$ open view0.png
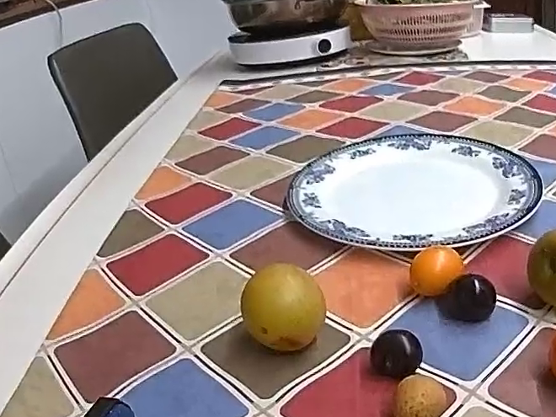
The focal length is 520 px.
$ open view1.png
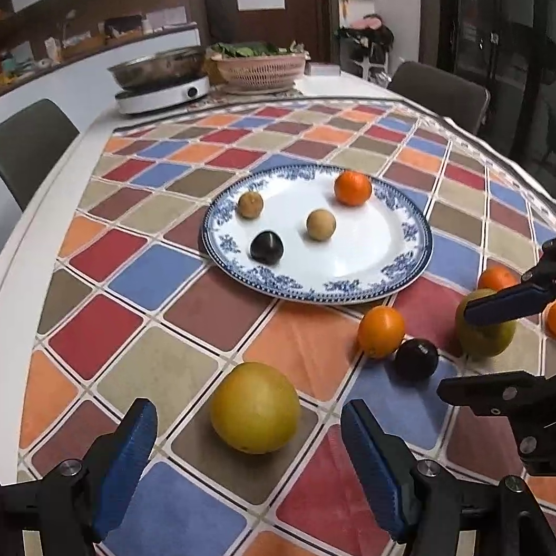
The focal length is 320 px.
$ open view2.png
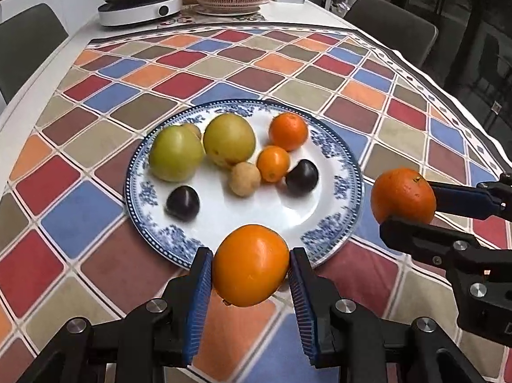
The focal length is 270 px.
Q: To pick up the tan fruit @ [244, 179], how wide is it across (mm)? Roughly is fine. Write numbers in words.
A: Twenty-seven millimetres.
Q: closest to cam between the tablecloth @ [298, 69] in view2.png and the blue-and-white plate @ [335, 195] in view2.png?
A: The blue-and-white plate.
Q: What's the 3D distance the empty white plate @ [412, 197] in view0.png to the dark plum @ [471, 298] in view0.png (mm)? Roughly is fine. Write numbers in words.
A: One hundred sixty-three millimetres.
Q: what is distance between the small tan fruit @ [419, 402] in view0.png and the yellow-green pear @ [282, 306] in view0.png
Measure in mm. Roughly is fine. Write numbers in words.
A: Ninety-two millimetres.
